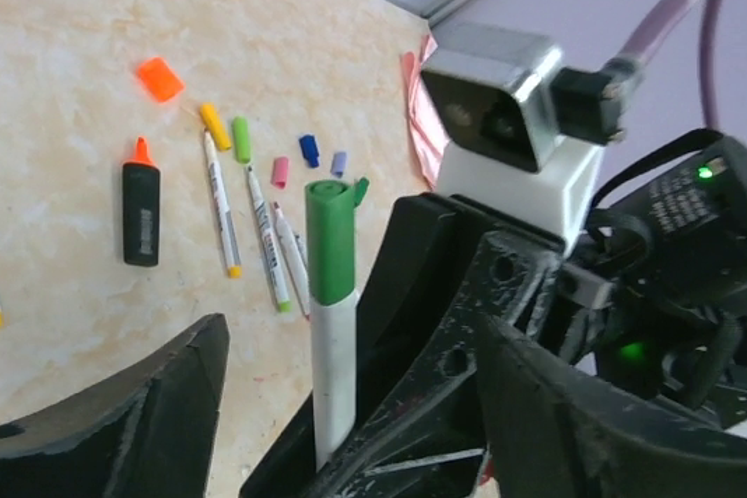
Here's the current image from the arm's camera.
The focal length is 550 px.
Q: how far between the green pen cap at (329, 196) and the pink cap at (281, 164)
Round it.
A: 16 in
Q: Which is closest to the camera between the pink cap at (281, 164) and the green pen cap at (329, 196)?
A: the green pen cap
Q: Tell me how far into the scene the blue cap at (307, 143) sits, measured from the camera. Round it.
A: 22 in
